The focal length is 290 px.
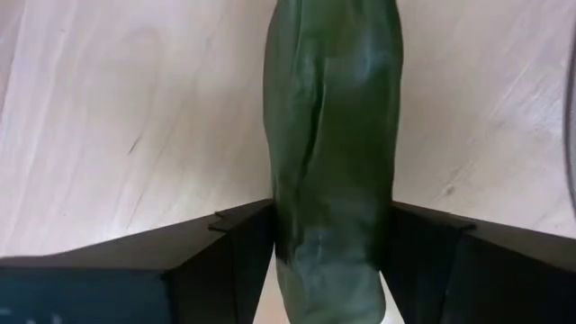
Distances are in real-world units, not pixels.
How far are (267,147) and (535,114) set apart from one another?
0.254 feet

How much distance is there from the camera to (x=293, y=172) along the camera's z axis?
0.08 meters

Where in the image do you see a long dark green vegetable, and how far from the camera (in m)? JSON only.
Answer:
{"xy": [332, 135], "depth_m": 0.072}

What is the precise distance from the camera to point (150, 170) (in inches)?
3.35

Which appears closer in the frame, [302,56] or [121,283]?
[121,283]

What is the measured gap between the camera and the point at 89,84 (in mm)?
74

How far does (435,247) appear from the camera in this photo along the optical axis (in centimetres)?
6.6

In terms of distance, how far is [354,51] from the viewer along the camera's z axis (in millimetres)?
66

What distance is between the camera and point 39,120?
0.253ft

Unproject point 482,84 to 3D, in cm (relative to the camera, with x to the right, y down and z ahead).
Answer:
(5.2, -2.2, 7.8)

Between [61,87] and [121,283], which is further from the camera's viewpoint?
[61,87]

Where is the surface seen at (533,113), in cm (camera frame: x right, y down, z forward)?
(7.0, -1.5, 8.3)

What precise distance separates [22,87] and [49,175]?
0.083 ft

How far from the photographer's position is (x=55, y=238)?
0.09 metres

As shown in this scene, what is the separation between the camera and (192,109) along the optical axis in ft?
0.26

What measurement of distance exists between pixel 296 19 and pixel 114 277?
0.196ft

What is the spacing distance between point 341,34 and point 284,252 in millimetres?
61

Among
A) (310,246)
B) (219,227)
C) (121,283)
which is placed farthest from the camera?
(310,246)
